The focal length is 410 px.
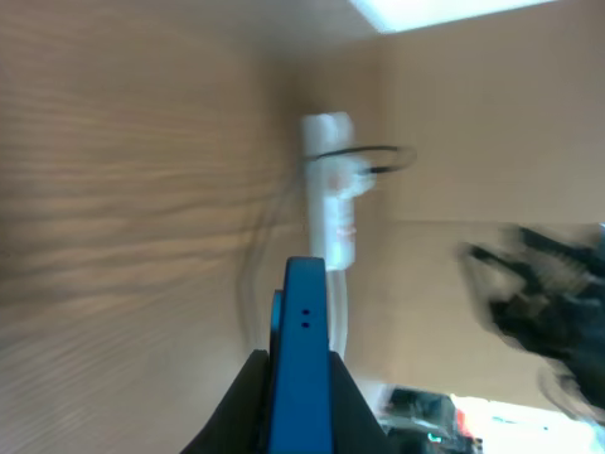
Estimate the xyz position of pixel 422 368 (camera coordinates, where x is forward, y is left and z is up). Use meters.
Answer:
(0.962, -0.282, -0.333)

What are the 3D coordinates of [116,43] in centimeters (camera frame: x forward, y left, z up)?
(25.4, 11.7, 11.5)

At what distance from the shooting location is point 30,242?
20.7cm

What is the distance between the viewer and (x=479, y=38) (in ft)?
2.634

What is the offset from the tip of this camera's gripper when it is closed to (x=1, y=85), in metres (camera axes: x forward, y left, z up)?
(0.099, 0.143, 0.102)

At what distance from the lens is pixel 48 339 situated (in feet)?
0.710

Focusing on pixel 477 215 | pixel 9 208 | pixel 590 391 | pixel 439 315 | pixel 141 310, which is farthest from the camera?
pixel 439 315

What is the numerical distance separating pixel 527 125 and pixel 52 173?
2.699 feet

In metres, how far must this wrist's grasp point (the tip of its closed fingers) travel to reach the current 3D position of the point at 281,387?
0.023

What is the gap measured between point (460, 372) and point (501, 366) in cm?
8.7

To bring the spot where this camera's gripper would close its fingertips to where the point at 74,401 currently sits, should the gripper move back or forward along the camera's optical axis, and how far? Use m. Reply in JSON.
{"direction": "forward", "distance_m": 0.136}

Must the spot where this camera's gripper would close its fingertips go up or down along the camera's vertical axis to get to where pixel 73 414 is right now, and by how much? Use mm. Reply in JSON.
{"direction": "down", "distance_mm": 73}

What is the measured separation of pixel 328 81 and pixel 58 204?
1.458 ft

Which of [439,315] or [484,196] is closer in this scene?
[484,196]

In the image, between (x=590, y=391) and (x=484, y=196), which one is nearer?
(x=590, y=391)

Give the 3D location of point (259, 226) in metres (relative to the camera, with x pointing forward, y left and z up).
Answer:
(0.415, 0.044, 0.001)

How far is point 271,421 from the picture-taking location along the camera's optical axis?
2.62 inches

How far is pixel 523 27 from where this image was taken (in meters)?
0.766

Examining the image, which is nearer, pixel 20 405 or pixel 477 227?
pixel 20 405

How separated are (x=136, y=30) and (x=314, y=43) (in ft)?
1.041

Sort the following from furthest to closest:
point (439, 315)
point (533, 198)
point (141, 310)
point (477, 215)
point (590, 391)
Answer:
point (439, 315), point (477, 215), point (533, 198), point (590, 391), point (141, 310)

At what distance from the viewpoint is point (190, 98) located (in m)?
0.318

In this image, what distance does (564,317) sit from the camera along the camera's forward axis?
0.988 ft

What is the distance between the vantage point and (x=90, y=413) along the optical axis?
9.46 inches

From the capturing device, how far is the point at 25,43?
0.203 m

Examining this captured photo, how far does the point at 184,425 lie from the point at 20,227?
7.83 inches

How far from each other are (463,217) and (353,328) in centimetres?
35.8
